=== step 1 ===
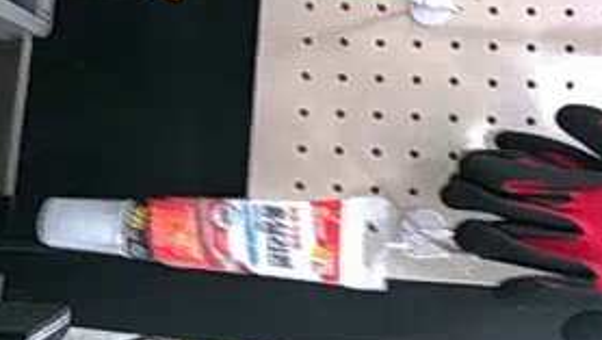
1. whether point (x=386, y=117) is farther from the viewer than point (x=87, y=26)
No
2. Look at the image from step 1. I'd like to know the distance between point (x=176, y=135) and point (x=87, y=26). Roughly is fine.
151 mm
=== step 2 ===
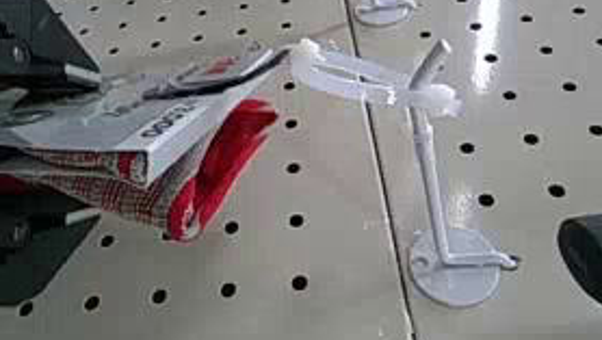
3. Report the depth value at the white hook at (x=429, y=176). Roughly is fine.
140 mm
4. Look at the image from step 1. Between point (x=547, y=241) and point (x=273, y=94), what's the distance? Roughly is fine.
214 mm
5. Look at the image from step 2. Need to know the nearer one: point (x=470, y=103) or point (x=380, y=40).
Point (x=470, y=103)
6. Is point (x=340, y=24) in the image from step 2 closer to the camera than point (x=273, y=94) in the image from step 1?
Yes
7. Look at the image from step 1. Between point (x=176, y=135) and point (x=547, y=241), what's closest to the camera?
Point (x=547, y=241)
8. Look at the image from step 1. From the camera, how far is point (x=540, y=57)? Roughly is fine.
360 mm
